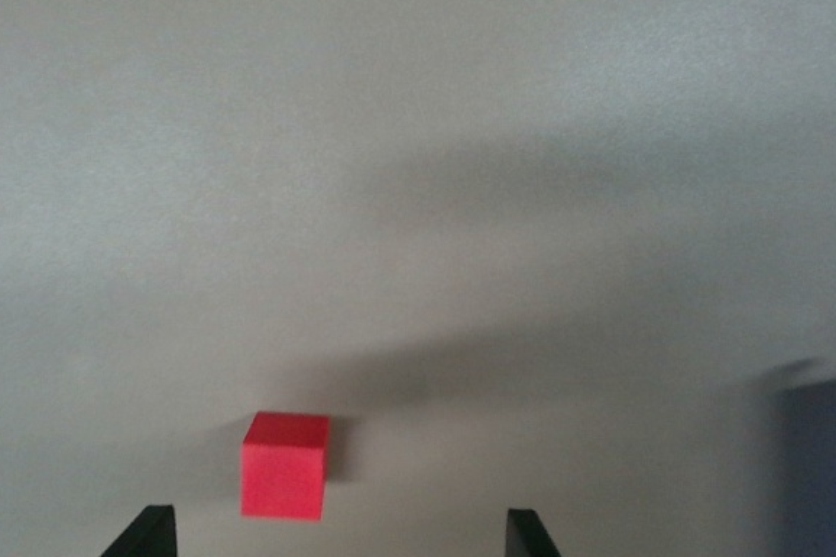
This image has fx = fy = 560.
Operator: Does the red cube have a width larger than 2cm? Return a boolean.
Robot: True
